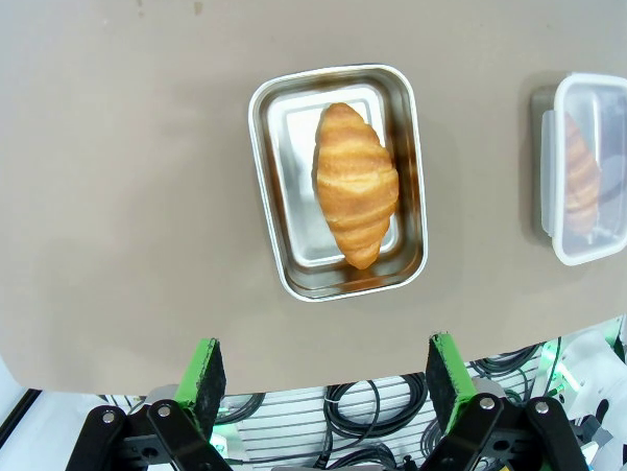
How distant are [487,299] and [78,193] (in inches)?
17.84

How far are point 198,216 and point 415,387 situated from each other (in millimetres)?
477

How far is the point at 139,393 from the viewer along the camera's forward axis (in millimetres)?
405

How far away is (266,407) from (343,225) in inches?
16.57

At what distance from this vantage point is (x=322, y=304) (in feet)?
1.25

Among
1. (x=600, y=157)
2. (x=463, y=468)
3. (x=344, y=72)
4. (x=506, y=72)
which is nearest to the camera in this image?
(x=463, y=468)

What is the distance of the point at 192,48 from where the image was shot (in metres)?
0.29

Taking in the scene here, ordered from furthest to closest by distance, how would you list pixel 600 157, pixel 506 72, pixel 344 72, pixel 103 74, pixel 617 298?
1. pixel 617 298
2. pixel 600 157
3. pixel 506 72
4. pixel 103 74
5. pixel 344 72

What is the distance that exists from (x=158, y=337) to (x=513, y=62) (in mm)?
473

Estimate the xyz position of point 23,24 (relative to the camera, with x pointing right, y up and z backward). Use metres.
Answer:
(-0.299, 0.219, -0.261)

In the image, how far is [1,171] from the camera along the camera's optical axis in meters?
0.31

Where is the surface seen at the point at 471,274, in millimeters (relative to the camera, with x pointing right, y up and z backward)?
(171, -41, -385)

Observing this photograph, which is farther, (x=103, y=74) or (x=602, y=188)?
(x=602, y=188)

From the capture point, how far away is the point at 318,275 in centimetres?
35.9

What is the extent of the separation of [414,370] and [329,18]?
0.39 meters

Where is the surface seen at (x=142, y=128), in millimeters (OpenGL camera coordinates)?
(-156, 98, -313)

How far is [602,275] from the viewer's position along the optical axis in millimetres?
407

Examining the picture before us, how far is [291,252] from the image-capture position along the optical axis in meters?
0.35

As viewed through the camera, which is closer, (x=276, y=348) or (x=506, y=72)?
(x=506, y=72)

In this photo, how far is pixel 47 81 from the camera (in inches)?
11.28

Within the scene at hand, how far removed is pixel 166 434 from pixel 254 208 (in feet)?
0.91

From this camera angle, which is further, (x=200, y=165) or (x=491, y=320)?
(x=491, y=320)

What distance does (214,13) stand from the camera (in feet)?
0.94
